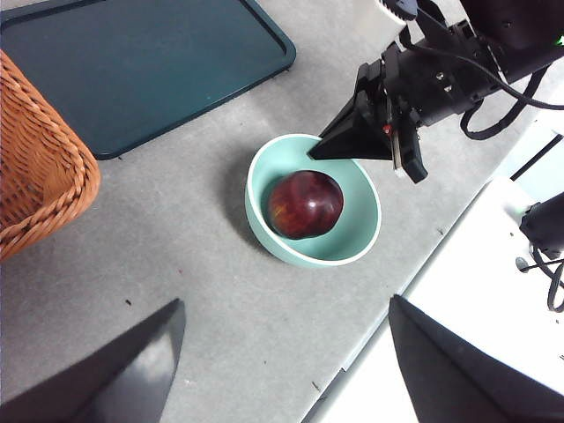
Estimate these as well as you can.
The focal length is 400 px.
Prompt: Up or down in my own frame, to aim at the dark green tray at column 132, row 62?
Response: Up

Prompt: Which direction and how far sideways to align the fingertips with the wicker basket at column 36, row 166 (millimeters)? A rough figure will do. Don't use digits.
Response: One hundred seventy-nine millimetres to the left

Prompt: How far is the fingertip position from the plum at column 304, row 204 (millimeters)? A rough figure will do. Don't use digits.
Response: Two hundred millimetres

